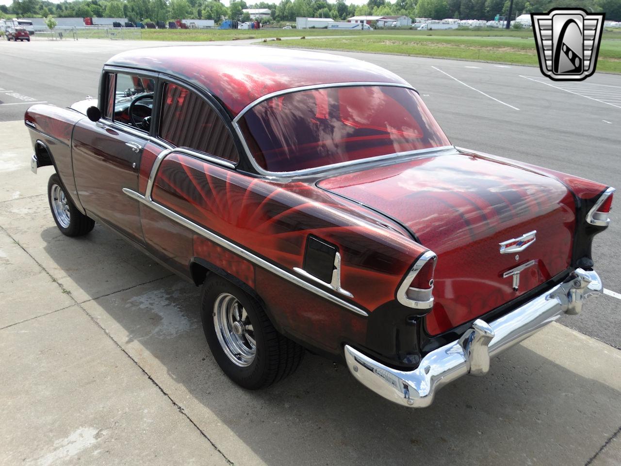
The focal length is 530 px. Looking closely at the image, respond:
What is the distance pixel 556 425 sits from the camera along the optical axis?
2953mm

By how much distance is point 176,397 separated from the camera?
310 centimetres

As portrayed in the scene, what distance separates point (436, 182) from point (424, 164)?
1.41 feet

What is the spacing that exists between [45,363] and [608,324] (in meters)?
3.95

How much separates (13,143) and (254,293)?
830 centimetres

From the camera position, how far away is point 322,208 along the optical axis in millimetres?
2525

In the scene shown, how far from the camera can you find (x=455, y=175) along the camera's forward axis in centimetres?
304

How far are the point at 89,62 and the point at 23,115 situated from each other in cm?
1607

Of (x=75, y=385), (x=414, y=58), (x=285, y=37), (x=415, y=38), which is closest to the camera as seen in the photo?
(x=75, y=385)

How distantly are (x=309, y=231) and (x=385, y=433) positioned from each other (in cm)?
123

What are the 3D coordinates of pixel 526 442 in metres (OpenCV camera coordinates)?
(1.15, 1.12, 2.82)

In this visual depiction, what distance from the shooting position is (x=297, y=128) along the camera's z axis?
3135 mm

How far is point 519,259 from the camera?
276 centimetres

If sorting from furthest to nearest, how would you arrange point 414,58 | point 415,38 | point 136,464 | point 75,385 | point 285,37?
1. point 285,37
2. point 415,38
3. point 414,58
4. point 75,385
5. point 136,464

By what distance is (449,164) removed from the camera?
3.30 m

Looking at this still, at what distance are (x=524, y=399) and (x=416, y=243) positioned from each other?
5.10 ft

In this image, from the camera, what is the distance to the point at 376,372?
232cm

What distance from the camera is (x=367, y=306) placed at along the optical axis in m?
2.33

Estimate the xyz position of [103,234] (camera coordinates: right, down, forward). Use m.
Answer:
(-2.15, 0.02, 5.51)

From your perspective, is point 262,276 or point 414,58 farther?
point 414,58

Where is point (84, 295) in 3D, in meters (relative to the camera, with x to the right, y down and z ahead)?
(-1.81, 0.50, 4.25)

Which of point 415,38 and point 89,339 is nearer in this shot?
point 89,339

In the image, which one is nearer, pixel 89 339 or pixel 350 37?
pixel 89 339
